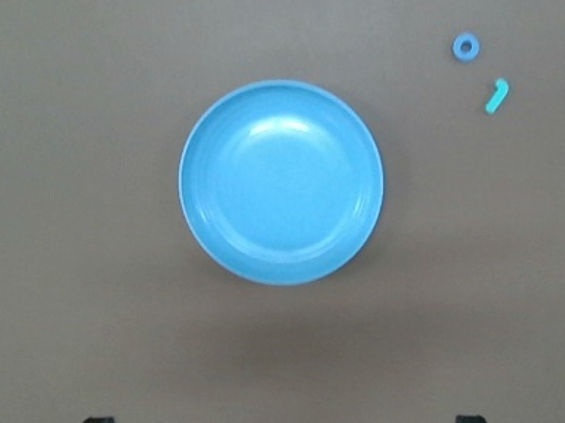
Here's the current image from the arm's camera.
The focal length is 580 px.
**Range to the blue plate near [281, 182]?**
approx. 57.4 cm

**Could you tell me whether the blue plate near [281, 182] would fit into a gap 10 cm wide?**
no

